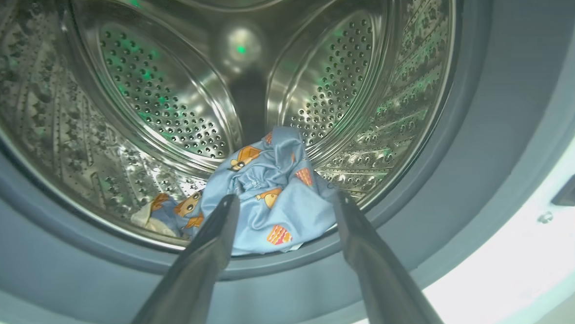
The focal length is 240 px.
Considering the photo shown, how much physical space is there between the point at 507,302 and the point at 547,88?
0.545 ft

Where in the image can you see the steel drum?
(166, 99)

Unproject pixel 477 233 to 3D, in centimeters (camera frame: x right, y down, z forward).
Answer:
(10.9, 4.1, 13.1)

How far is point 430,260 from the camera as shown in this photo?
0.476 ft

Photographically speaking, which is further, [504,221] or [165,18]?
[165,18]

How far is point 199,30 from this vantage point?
1.158 feet

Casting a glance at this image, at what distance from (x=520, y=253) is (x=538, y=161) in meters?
0.086

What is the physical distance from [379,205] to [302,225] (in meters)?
0.070

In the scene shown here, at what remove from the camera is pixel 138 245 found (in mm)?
203

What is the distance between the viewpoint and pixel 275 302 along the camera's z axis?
182 mm

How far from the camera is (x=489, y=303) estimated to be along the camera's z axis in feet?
0.566

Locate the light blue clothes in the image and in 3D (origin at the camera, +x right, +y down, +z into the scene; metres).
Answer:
(273, 196), at (-0.013, 0.033, 0.227)

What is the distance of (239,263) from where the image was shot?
0.209 meters

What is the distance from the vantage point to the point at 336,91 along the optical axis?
412 mm

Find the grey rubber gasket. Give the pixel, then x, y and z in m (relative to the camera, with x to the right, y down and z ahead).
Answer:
(492, 133), at (0.109, -0.015, 0.121)

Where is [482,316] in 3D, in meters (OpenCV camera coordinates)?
(0.151, 0.120, 0.175)

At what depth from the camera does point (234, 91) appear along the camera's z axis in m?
0.403

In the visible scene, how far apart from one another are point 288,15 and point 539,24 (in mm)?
322

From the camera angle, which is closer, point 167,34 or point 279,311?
point 279,311

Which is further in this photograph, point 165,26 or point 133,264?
point 165,26
